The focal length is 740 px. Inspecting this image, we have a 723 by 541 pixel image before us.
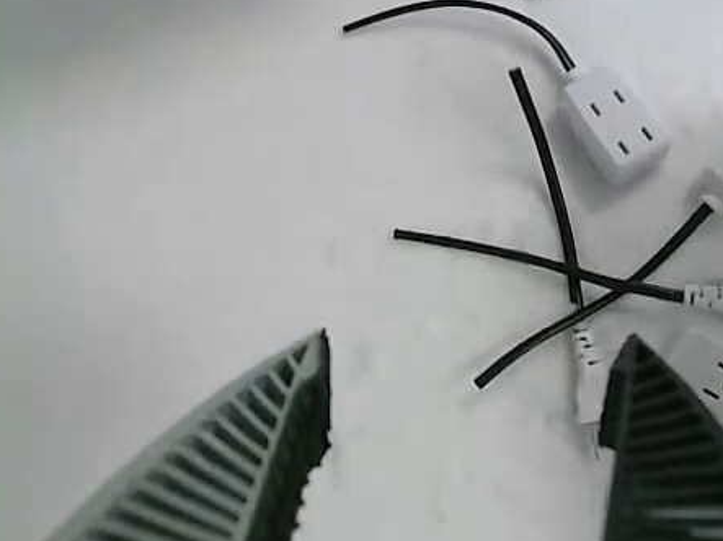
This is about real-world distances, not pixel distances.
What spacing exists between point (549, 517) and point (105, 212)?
0.257 m

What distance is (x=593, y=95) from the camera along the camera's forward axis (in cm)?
32.3

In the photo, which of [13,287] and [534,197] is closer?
[534,197]

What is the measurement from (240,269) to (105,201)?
84 millimetres

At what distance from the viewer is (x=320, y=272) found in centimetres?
35.3

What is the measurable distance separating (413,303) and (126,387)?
14.4 centimetres

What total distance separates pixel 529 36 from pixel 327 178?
12.2 centimetres

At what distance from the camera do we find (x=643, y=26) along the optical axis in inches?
13.57

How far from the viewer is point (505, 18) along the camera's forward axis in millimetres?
360

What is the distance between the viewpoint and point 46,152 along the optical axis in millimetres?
393

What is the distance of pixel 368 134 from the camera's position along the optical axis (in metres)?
0.362

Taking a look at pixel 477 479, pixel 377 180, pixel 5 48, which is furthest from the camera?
pixel 5 48

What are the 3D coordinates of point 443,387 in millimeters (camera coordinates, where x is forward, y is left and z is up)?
(332, -36, -52)

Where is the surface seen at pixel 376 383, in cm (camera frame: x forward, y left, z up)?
(33.8, -0.7, -5.1)

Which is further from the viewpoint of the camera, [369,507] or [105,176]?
[105,176]

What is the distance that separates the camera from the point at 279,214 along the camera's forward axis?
0.363 m

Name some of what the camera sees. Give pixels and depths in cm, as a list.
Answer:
- outlet socket (612,123): 31.9 cm
- white counter (95,160): 38.7 cm

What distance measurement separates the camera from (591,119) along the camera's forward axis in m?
0.321
